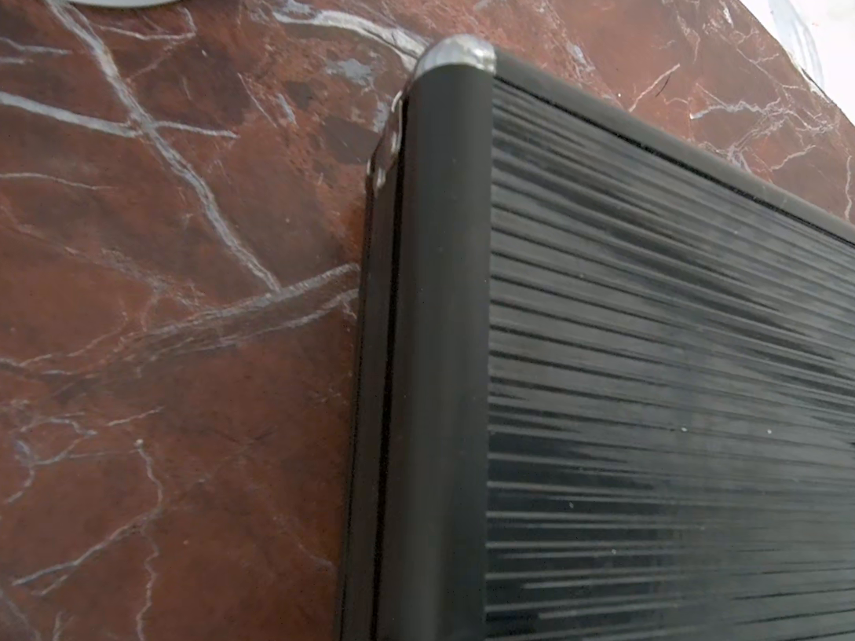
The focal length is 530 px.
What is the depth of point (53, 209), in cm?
12.6
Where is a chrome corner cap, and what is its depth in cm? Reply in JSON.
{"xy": [459, 49], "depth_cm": 11.9}
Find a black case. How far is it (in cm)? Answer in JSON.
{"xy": [695, 448], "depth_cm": 12.9}
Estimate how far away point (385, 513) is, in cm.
9.7
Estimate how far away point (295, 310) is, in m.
0.15
